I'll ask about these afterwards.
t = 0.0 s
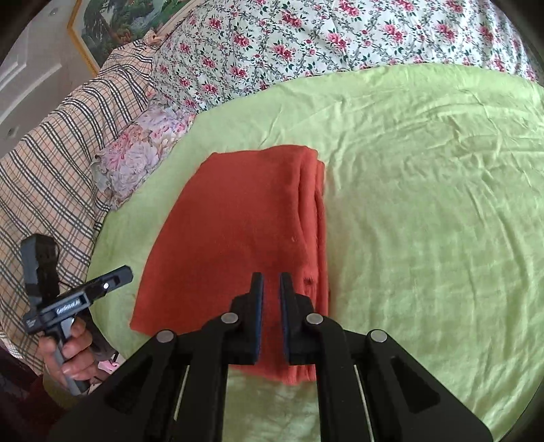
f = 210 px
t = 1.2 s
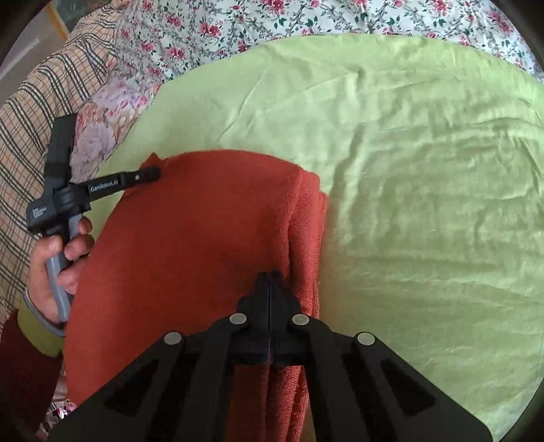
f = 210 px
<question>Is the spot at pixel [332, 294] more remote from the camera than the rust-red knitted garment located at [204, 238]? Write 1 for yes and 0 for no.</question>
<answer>0</answer>
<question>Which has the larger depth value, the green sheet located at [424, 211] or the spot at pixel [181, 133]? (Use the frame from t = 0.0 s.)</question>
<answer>the spot at pixel [181, 133]</answer>
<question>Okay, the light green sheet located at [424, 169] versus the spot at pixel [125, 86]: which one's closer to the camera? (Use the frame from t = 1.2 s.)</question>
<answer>the light green sheet located at [424, 169]</answer>
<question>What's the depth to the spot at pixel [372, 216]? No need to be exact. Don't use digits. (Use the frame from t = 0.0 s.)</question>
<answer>eighteen centimetres</answer>
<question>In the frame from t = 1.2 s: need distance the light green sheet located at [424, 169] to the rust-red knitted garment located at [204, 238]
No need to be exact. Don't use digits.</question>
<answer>seventeen centimetres</answer>
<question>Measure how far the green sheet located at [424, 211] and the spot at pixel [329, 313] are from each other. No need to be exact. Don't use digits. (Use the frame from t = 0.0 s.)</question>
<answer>twelve centimetres</answer>
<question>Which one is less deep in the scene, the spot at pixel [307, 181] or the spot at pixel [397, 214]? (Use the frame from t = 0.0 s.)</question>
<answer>the spot at pixel [397, 214]</answer>
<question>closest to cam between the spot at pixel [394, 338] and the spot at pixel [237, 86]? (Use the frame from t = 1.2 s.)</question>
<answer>the spot at pixel [394, 338]</answer>
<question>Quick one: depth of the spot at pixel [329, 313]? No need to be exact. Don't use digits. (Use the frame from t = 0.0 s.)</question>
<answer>fourteen centimetres</answer>
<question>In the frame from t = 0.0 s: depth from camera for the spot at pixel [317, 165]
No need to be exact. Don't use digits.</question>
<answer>twenty-five centimetres</answer>
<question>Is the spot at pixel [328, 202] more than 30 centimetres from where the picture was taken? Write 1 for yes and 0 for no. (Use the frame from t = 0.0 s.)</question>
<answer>0</answer>
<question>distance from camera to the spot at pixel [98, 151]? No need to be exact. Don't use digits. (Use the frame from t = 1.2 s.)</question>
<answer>forty-one centimetres</answer>
